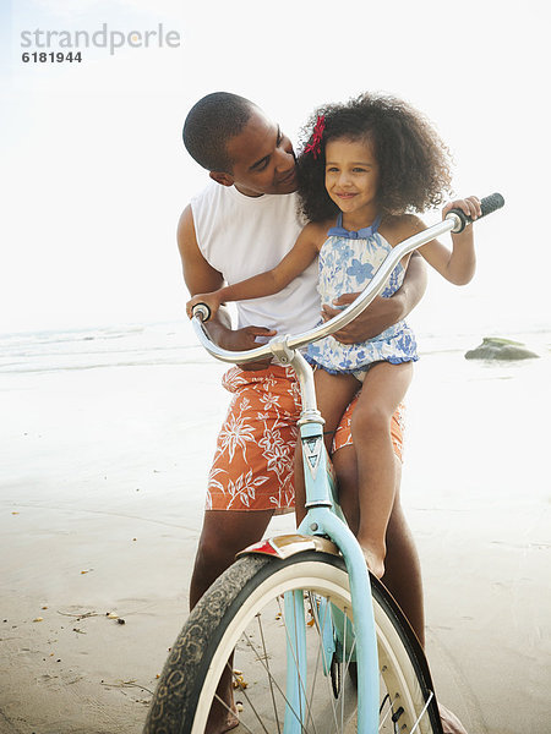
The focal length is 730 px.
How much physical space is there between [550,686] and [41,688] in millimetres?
1723

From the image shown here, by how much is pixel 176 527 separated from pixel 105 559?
59 centimetres

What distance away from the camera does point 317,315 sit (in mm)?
2285

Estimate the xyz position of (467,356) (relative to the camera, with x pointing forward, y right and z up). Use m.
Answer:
(11.41, 2.99, 0.16)

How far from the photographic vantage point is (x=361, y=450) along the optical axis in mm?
1811

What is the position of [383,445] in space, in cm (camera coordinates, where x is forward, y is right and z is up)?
(181, 27, -19)

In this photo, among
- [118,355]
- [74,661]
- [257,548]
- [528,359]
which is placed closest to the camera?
[257,548]

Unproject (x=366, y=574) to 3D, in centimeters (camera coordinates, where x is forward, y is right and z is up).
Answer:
(143, 18, -41)

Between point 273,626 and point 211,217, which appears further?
point 273,626

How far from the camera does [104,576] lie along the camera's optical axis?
357cm

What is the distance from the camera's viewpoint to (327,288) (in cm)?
217

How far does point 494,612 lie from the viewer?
2.98 m

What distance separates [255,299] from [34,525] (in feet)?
9.23

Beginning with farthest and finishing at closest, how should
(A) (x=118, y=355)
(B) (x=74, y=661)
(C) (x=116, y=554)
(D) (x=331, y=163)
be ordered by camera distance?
(A) (x=118, y=355) → (C) (x=116, y=554) → (B) (x=74, y=661) → (D) (x=331, y=163)

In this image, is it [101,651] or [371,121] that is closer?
[371,121]

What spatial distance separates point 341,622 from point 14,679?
4.41ft

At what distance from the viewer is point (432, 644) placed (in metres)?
2.75

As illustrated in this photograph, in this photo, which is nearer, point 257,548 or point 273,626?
point 257,548

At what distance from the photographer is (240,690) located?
2498 millimetres

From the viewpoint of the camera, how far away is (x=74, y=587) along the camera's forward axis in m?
3.44

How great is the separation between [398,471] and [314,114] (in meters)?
1.17

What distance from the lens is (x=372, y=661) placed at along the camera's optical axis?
1.40 metres

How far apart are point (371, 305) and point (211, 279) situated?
667 millimetres
